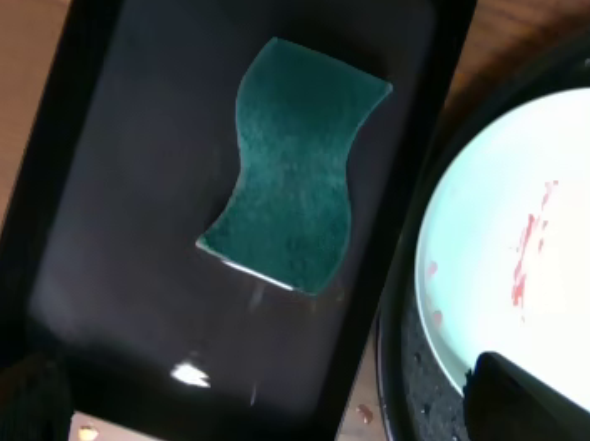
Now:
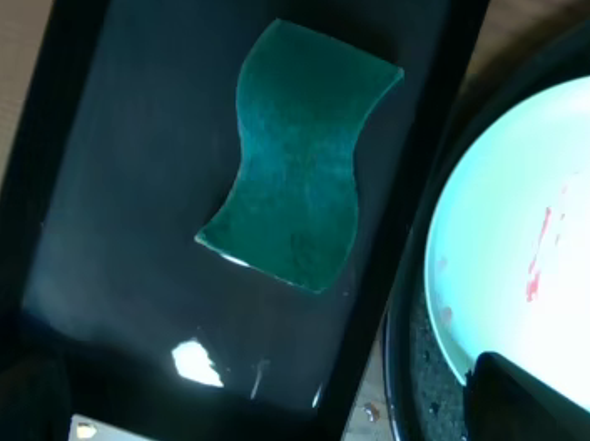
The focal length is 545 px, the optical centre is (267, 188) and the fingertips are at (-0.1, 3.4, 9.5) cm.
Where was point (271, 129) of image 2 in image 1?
[269, 140]
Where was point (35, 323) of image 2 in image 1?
[39, 329]
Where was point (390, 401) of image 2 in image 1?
[383, 402]
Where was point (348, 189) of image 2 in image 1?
[341, 196]
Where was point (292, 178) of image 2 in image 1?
[289, 185]
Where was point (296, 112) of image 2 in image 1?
[292, 124]
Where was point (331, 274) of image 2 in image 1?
[326, 277]
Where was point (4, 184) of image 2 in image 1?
[15, 193]
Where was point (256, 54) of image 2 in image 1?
[254, 70]
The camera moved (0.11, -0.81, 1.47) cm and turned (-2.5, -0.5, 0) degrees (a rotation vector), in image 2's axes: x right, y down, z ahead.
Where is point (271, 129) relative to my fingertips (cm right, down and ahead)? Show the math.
In image 1: (269, 140)
Lens distortion: small
Corrected for the turn = (269, 140) rotated by (2.5, 0.5, 0) degrees = (274, 116)
Shift in y = 116 - 129 = -13 px
Pixels from centre = 116 - 188 = -72 px
Depth = (focal length * move down - pixels from centre * move ahead) / shift = (545 * (-0.81) - (-72) * 1.47) / (-13) = (-441.45 - (-105.84)) / (-13) = -335.61 / (-13) = 25.8 cm
Right of the camera = (x - centre x) * depth / focal length = (271 - 267) * 25.8 / 545 = 0.2 cm
Down from the camera = (y - centre y) * depth / focal length = (129 - 188) * 25.8 / 545 = -2.8 cm
Offset = (right, down, depth) - fingertips = (0.2, -2.8, 25.8) - (-0.1, 3.4, 9.5) = (0.3, -6.2, 16.3) cm
Between the fingers? no
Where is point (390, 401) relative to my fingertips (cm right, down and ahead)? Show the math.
In image 1: (383, 402)
Lens distortion: small
Corrected for the turn = (383, 402) rotated by (2.5, 0.5, 0) degrees = (386, 375)
Shift in y = 375 - 401 = -26 px
Pixels from centre = 375 - 188 = 187 px
Depth = (focal length * move down - pixels from centre * move ahead) / shift = (545 * (-0.81) - 187 * 1.47) / (-26) = (-441.45 - 274.89) / (-26) = -716.34 / (-26) = 27.6 cm
Right of the camera ~ 6.2 cm
Down from the camera ~ 10.9 cm
Offset = (right, down, depth) - fingertips = (6.2, 10.9, 27.6) - (-0.1, 3.4, 9.5) = (6.3, 7.5, 18.1) cm
Between the fingers? no
